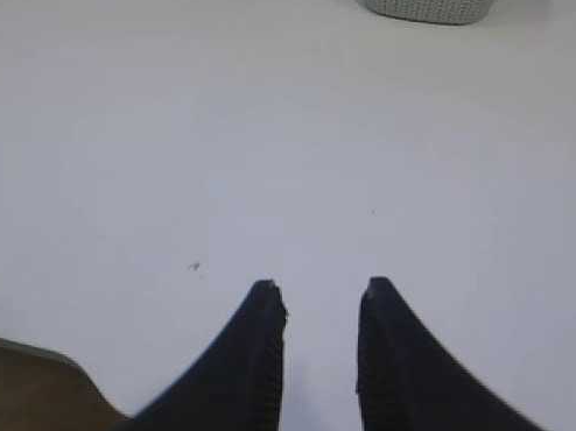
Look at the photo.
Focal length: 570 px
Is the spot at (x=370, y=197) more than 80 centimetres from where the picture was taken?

no

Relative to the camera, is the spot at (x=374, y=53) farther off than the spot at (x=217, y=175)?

yes

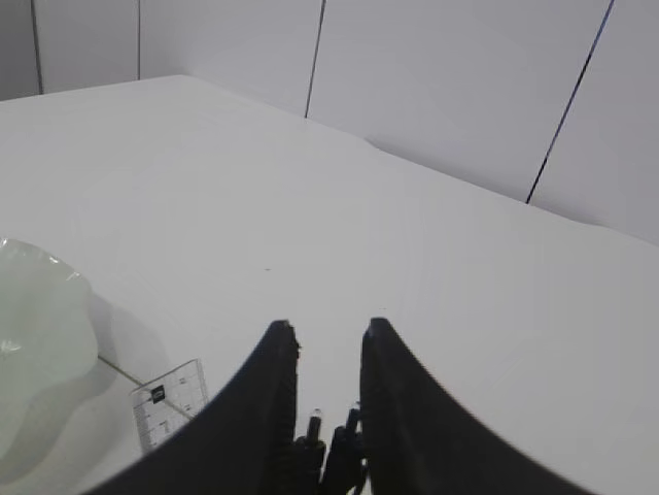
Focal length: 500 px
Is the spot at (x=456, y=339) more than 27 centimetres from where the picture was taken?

yes

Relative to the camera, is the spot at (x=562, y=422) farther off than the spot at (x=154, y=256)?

no

